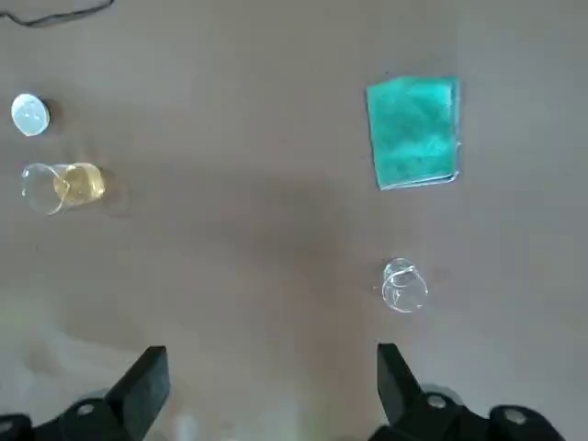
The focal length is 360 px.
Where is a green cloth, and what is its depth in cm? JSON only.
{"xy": [413, 133], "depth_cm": 48.7}
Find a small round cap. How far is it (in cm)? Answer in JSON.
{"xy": [30, 115], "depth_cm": 60.6}
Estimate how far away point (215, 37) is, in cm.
53.0
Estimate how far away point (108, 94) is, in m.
0.59
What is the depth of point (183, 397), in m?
0.69
